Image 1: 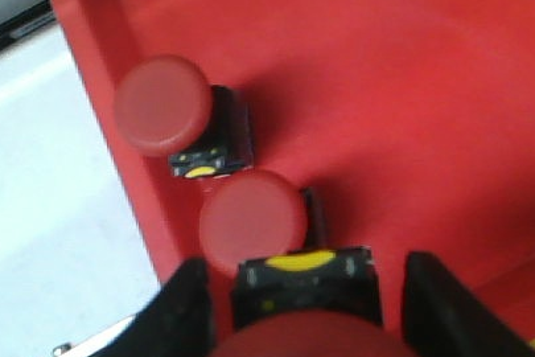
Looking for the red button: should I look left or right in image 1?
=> Left
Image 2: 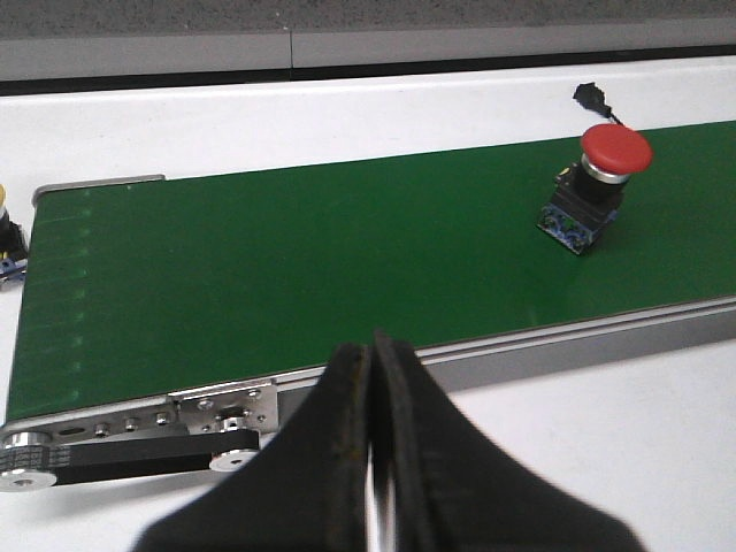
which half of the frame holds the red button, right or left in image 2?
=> Right
